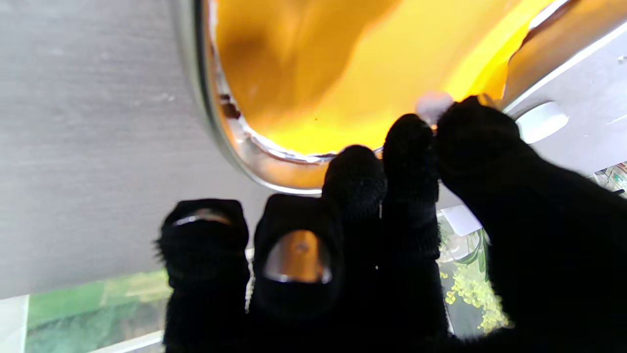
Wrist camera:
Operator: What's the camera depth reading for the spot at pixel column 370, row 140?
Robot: 15.8 cm
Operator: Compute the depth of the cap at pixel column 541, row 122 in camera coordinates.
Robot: 17.8 cm
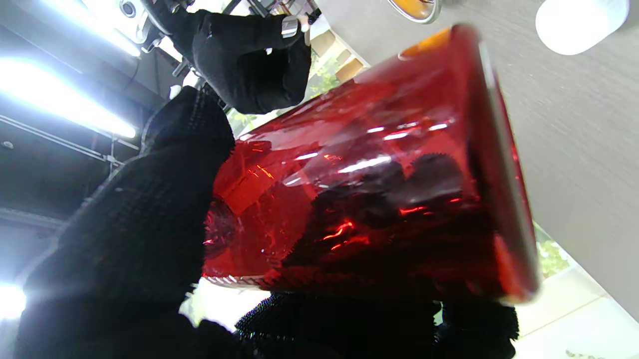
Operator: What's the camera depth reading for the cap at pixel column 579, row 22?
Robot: 12.2 cm
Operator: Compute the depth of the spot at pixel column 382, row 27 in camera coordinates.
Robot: 41.7 cm
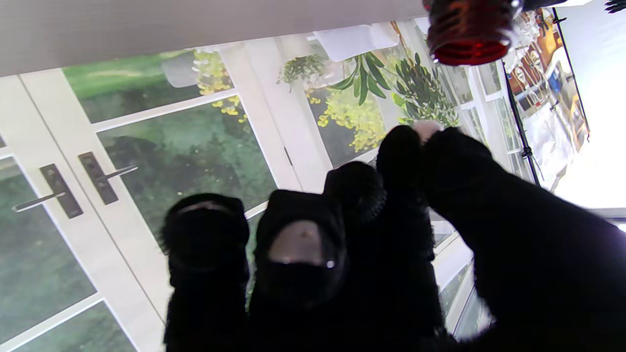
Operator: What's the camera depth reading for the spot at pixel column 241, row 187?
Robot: 47.5 cm
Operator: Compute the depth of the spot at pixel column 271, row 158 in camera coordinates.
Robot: 51.1 cm
